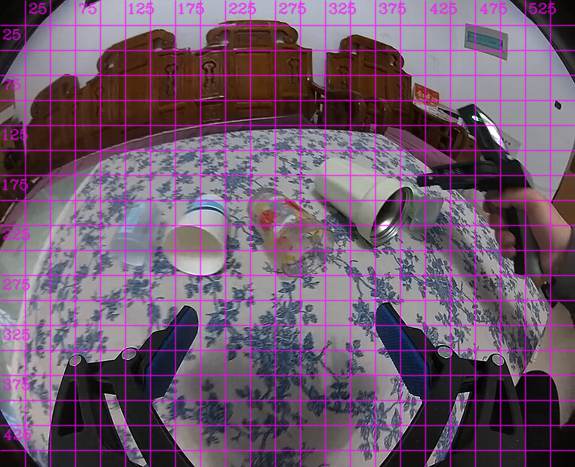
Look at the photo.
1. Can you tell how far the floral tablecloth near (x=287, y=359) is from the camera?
About 18.2 cm from the camera.
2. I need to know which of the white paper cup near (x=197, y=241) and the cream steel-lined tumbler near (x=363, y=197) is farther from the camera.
The cream steel-lined tumbler is further away.
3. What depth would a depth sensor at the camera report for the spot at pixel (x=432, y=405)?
Estimated at 4.2 cm.
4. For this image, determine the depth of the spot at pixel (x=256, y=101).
Its depth is about 106.3 cm.
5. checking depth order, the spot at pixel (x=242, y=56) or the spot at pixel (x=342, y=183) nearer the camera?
It's the spot at pixel (x=342, y=183).
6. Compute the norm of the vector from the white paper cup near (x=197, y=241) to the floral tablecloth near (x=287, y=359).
14.6 cm
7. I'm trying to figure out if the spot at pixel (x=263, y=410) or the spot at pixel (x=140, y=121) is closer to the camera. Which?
The spot at pixel (x=263, y=410) sits closer.
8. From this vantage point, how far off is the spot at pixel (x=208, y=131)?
It's about 92.4 cm away.
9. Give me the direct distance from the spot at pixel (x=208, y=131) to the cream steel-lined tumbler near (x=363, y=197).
Approximately 95.5 cm.
